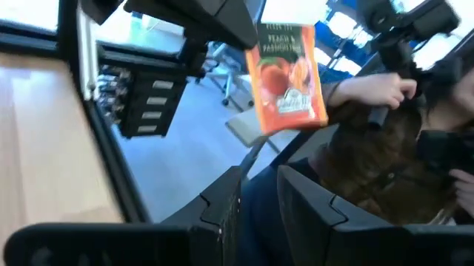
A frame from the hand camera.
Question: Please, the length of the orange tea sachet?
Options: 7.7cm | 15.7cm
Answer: 7.7cm

